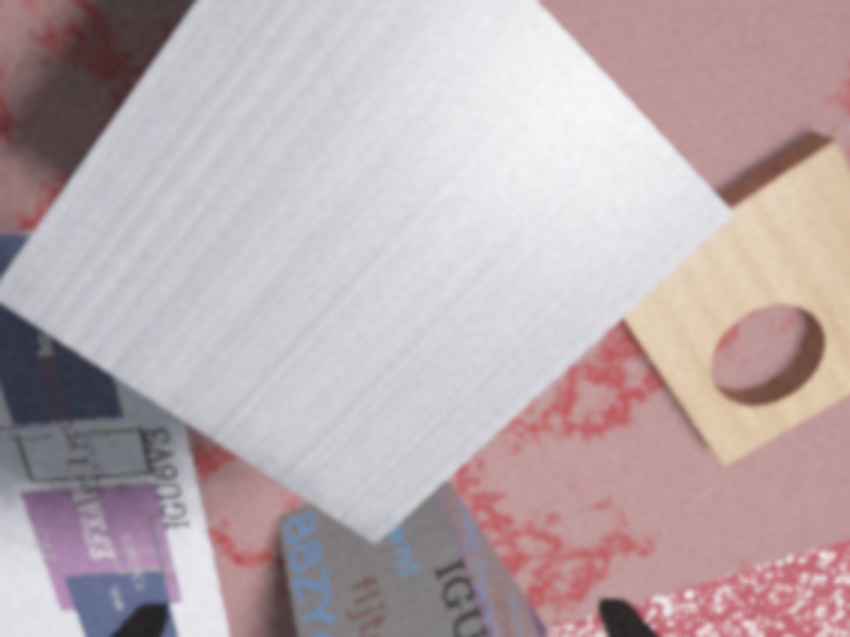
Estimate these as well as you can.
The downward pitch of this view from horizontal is 65 deg.
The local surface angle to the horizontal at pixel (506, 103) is 0 deg.
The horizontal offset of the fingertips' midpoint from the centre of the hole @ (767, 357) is 11.1 centimetres.
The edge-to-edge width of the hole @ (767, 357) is 3.2 centimetres.
